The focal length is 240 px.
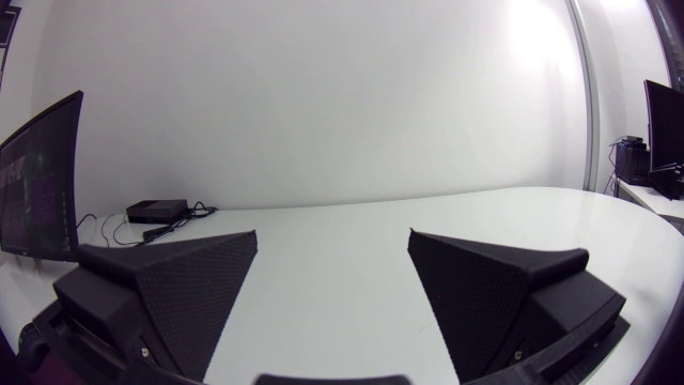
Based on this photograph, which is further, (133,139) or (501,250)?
(133,139)

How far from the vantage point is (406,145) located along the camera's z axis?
767mm

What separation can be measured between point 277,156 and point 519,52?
1068 mm

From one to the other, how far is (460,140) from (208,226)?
0.88 metres

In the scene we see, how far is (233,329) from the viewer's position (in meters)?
0.27

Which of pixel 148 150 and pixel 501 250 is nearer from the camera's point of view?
pixel 501 250

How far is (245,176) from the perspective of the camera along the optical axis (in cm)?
77.8

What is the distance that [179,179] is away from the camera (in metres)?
0.77

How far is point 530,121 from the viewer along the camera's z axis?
2.469ft

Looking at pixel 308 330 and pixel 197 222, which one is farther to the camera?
pixel 197 222

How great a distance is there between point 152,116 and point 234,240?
93.1 cm

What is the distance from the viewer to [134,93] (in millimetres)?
691

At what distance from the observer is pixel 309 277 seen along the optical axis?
0.40 meters

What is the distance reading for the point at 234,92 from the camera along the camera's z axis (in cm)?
71.5

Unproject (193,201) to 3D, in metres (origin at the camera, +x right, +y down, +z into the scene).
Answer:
(-0.504, 0.102, 0.792)

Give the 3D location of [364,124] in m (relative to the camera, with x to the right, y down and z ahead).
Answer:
(0.108, -0.155, 0.750)

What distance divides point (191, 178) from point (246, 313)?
631 mm

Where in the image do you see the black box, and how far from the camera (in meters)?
(158, 210), 0.654 meters
